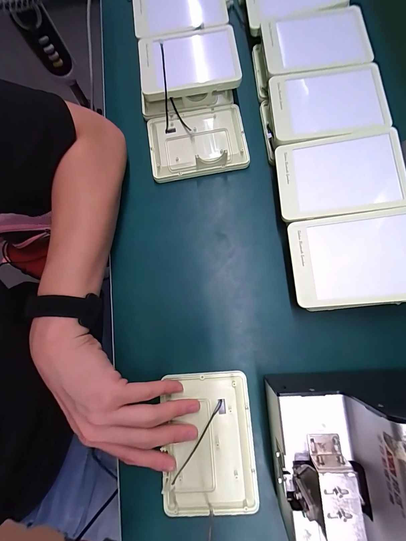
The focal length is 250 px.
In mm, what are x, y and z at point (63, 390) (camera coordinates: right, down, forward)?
(-129, 111, 230)

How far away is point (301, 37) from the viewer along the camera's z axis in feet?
1.157

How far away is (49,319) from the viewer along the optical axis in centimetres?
24.2

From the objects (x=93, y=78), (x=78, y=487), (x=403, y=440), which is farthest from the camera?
(x=93, y=78)

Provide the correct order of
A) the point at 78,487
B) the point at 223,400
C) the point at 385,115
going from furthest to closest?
the point at 78,487
the point at 385,115
the point at 223,400

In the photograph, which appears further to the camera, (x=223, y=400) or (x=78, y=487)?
(x=78, y=487)

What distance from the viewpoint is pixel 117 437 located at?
0.775 feet

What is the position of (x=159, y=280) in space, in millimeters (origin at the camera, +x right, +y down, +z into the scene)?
(-54, 13, 311)

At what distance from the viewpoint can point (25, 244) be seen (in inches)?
24.55

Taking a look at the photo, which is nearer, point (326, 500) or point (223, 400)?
point (326, 500)

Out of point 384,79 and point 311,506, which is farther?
point 384,79

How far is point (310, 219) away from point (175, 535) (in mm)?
375

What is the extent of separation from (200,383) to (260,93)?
1.307 ft

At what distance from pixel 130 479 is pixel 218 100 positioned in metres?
0.505

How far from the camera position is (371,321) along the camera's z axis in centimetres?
29.0

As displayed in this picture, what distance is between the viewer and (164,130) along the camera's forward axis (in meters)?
0.353

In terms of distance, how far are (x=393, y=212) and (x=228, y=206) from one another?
185 mm

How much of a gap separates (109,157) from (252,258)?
21.1cm

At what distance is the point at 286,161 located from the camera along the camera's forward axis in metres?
0.304

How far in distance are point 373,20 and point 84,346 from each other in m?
0.536

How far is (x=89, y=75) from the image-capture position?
71.4cm

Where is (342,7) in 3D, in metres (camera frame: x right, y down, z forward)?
(0.191, -0.360, 0.341)

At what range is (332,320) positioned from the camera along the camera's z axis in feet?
0.969
